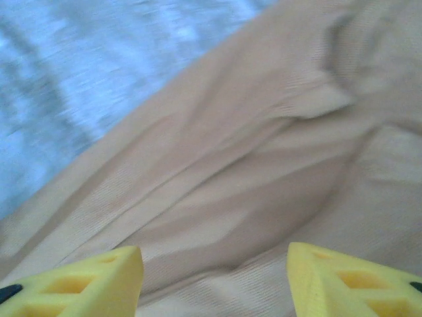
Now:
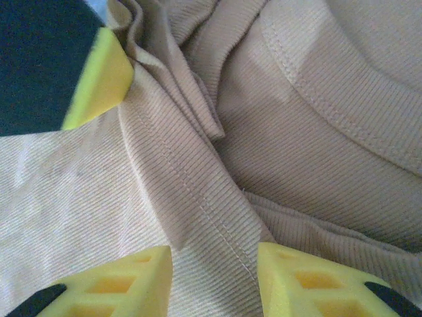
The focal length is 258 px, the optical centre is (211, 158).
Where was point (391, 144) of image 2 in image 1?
out of view
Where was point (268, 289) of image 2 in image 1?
on the gripper
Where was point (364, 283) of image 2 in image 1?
on the gripper
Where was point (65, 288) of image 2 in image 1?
on the gripper
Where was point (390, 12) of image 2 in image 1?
out of view
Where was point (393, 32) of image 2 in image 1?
out of view
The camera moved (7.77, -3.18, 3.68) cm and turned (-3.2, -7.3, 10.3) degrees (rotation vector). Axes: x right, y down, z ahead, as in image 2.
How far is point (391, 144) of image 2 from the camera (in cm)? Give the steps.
Same point in image 1: out of view, so can't triangulate
Estimated depth ≈ 9.5 cm
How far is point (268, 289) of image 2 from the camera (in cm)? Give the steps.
Same point in image 1: it moves with the camera, so can't triangulate
Estimated depth ≈ 7.8 cm
